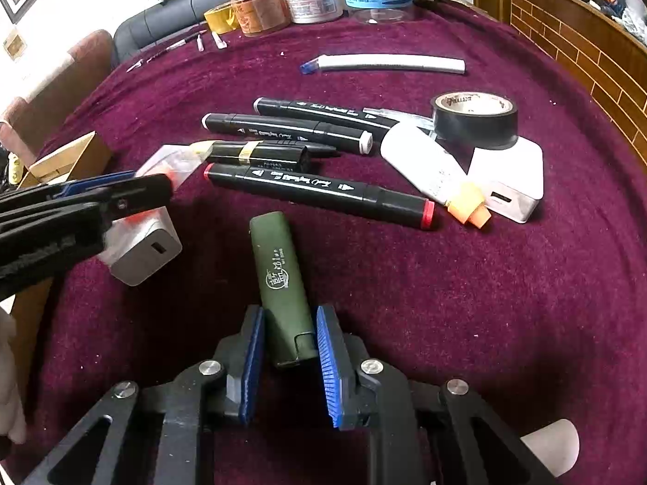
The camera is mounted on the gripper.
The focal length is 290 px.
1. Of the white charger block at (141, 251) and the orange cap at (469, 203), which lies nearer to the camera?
orange cap
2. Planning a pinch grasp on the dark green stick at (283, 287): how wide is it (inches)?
0.8
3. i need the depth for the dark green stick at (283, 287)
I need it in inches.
5.0
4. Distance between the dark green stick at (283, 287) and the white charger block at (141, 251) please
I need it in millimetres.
87
